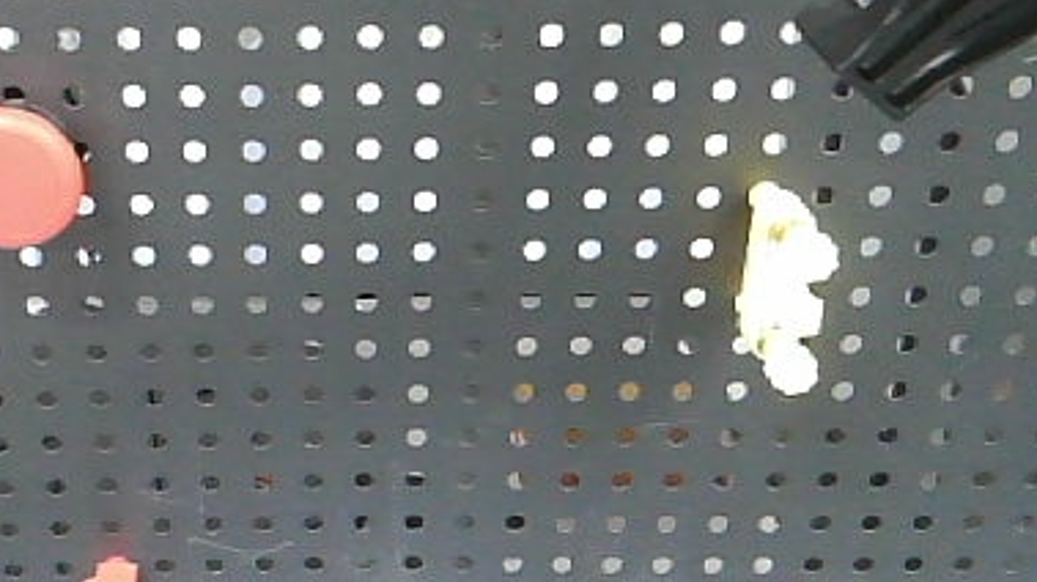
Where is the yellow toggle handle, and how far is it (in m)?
(794, 251), 0.344 m
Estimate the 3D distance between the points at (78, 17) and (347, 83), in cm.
7.2
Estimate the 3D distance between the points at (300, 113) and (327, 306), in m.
0.059
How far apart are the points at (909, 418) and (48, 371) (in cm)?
26.0
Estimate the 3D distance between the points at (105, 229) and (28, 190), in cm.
3.6
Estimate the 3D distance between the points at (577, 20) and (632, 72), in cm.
2.2
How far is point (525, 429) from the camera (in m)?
0.408
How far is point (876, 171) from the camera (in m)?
0.375
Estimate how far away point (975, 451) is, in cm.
41.3
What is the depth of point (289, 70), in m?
0.358
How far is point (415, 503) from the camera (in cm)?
42.0
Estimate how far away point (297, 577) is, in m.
0.433
